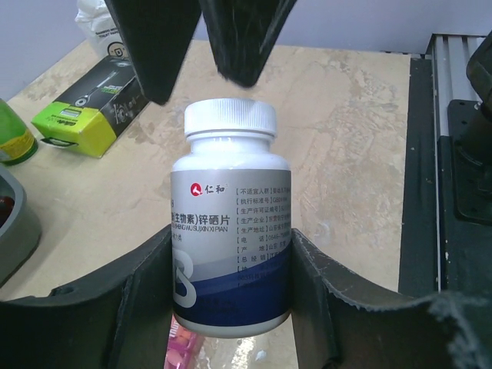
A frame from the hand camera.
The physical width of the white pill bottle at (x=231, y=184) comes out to 4.6 centimeters.
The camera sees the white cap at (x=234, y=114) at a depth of 10.9 centimeters.
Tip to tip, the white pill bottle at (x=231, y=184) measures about 8.6 centimeters.
